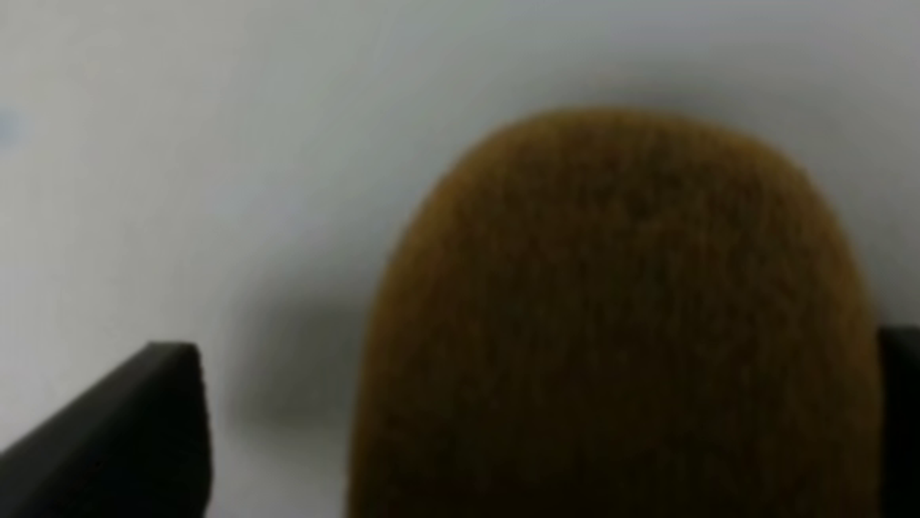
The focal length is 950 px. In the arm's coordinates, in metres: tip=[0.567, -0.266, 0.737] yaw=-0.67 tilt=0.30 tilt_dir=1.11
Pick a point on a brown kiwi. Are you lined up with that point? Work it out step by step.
Brown kiwi: at (618, 311)
Where the gripper would land: (542, 390)
Error right in the picture ~ 0.008 m
Error up in the picture ~ 0.019 m
Picture right, in the arm's axes = (cos(yaw), sin(yaw)) = (cos(-0.67), sin(-0.67)) = (0.784, -0.621)
Picture up, in the arm's axes = (-sin(yaw), cos(yaw)) = (0.621, 0.784)
Move = error right * picture right + error up * picture up = 0.008 * (0.784, -0.621) + 0.019 * (0.621, 0.784) = (0.018, 0.010) m
New position = tip + move = (0.567, -0.266) + (0.018, 0.010) = (0.585, -0.256) m
Length of the move = sqrt(0.018**2 + 0.010**2) = 0.021 m
Lined up (within 0.02 m)? 0.021 >= 0.02, so no
